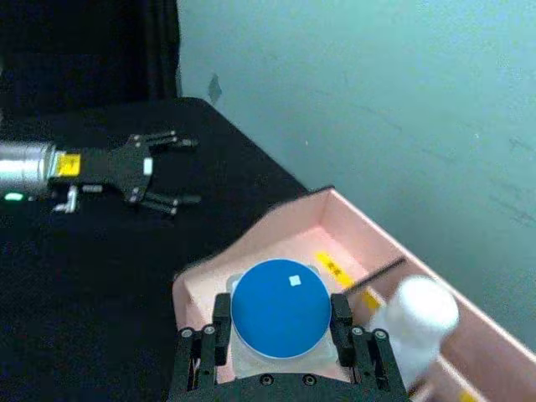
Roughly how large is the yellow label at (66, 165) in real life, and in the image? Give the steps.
Real size ~ 2.1 cm
Endpoints: (58, 165), (79, 165)
Size in pixels = 79 - 58 = 21 px
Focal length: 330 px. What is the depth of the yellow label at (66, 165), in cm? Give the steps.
Distance from the camera = focal length * real size / size in pixels = 330 * 2.1 / 21 = 33.0 cm
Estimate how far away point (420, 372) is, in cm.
21.1
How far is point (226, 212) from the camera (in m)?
0.519
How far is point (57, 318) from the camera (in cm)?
35.3
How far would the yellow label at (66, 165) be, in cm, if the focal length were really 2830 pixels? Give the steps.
Distance from the camera = focal length * real size / size in pixels = 2830 * 2.1 / 21 = 283.0 cm
